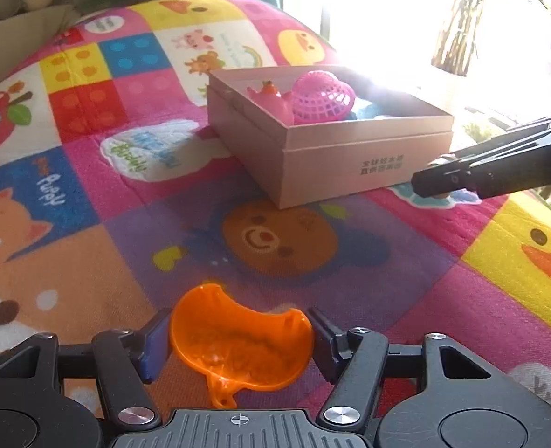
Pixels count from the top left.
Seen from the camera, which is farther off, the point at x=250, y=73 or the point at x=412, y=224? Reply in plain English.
the point at x=250, y=73
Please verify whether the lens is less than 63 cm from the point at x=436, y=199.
Yes.
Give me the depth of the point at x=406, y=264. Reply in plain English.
It's 23.6 cm away.
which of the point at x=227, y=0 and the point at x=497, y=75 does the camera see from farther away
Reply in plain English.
The point at x=497, y=75 is farther.
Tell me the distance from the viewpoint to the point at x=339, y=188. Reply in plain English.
29.0 cm from the camera.
